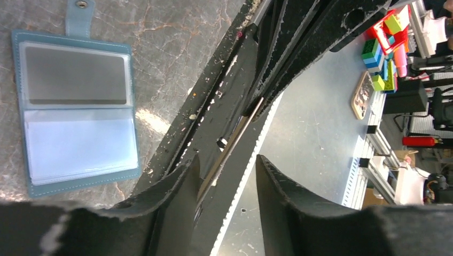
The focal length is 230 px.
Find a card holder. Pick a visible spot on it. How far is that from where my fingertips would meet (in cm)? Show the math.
Where the fingertips would meet: at (227, 157), depth ≈ 14.9 cm
Card holder: at (74, 76), depth ≈ 23.3 cm
Forward = object depth - fingertip depth = 23.3 - 14.9 = 8.4 cm
Right of the fingertips ≈ -15.6 cm
Down from the fingertips ≈ -7.2 cm
Distance = sqrt(forward^2 + right^2 + down^2) = sqrt(8.4^2 + (-15.6)^2 + (-7.2)^2) = 19.1 cm
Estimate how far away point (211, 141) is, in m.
0.348
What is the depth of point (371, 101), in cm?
71.3
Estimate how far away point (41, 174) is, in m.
0.213
